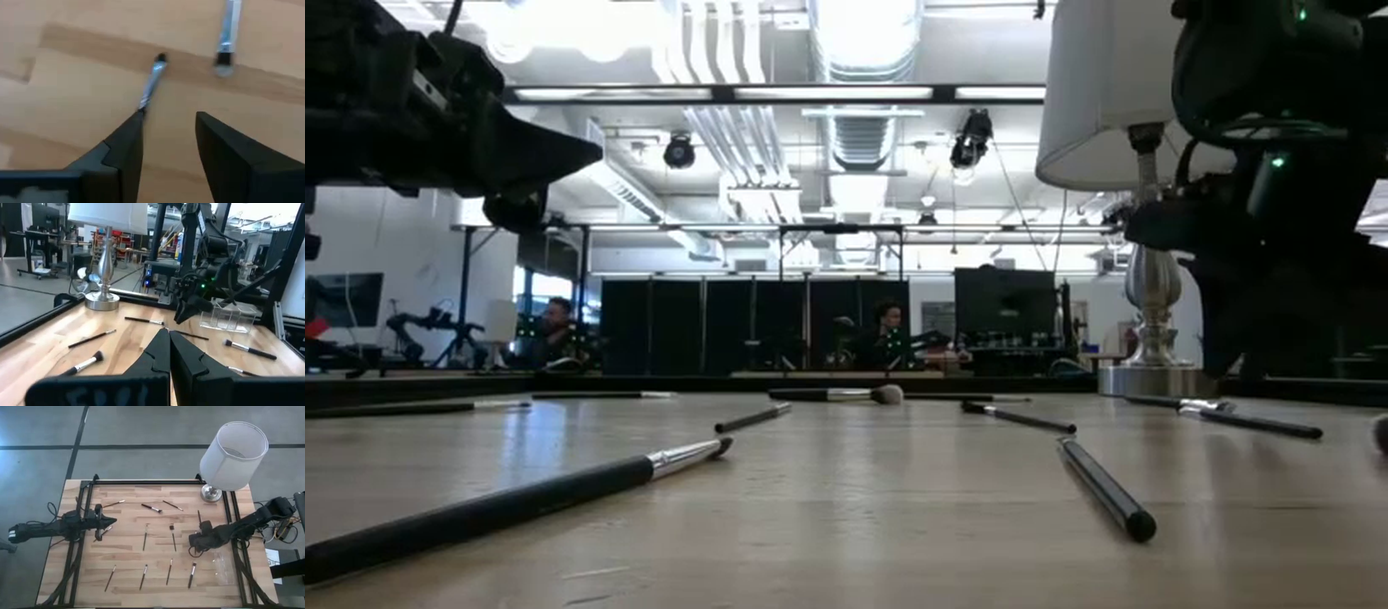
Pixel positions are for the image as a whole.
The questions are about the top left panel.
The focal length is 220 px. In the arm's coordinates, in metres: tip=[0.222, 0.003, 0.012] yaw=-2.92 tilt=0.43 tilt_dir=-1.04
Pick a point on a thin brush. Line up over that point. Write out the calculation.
Thin brush: pixel (151, 84)
Spot straight below the gripper: (176, 118)
Error right in the image: about -0.016 m
Error up in the image: about 0.021 m
Image right, in the arm's axes = (cos(yaw), sin(yaw)) = (cos(-2.92), sin(-2.92)) = (-0.976, -0.220)
Image up, in the arm's axes = (-sin(yaw), cos(yaw)) = (0.220, -0.976)
Move = error right * image right + error up * image up = -0.016 * (-0.976, -0.220) + 0.021 * (0.220, -0.976) = (0.020, -0.017) m
New position = tip + move = (0.222, 0.003) + (0.020, -0.017) = (0.242, -0.014) m
Length of the move = sqrt(0.020^2 + (-0.017)^2) = 0.026 m
Lined up before the move (within 0.02 m)? 0.026 >= 0.02, so no
